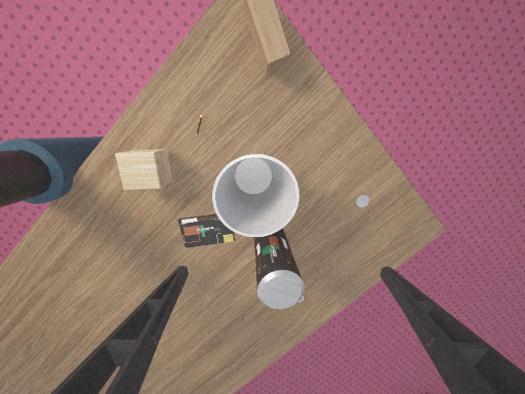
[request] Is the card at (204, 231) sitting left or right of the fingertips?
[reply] Left
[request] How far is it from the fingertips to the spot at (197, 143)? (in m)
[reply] Approx. 0.248 m
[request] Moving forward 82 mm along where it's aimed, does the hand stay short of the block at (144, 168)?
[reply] Yes
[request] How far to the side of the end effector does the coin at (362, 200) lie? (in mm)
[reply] Right 153 mm
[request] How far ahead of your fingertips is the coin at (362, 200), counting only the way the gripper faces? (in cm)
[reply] Approx. 22.7 cm
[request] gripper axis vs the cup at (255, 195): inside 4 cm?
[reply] No
